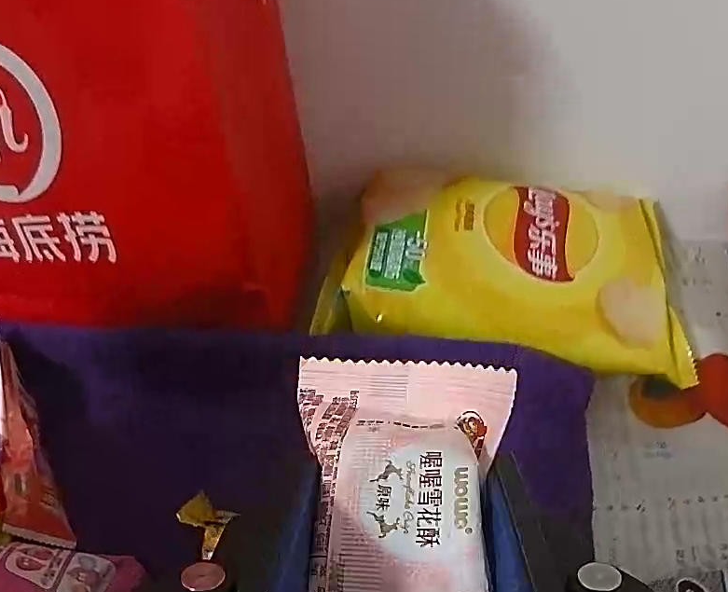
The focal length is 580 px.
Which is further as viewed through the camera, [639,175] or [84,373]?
[639,175]

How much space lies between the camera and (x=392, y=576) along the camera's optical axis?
0.311 ft

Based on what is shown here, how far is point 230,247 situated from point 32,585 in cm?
15.7

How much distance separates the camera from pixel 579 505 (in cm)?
20.0

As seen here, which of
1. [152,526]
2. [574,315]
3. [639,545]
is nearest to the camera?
[639,545]

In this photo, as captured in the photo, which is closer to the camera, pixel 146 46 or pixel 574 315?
pixel 146 46

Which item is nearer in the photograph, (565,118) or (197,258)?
(197,258)

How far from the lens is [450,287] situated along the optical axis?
264 millimetres

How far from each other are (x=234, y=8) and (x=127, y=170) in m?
0.07

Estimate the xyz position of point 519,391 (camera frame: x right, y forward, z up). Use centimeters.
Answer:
(6.5, 23.4, -4.0)

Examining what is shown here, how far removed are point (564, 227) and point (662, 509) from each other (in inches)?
5.83

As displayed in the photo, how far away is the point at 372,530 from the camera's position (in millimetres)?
100

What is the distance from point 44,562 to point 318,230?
240 millimetres

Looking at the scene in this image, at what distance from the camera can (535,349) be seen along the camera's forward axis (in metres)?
0.25

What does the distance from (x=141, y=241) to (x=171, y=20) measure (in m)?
0.10

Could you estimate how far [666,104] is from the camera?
0.28 m

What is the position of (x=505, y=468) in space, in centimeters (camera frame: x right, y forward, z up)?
(2.7, 10.5, -3.3)

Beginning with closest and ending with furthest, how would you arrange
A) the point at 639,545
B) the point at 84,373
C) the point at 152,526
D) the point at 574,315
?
the point at 639,545, the point at 152,526, the point at 574,315, the point at 84,373

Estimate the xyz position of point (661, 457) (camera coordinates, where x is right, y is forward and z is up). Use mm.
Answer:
(139, 237, -75)

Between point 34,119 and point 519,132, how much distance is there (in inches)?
9.63

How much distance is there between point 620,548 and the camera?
0.21 metres

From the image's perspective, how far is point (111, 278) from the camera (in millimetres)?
254

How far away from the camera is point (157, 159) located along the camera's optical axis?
0.670 feet
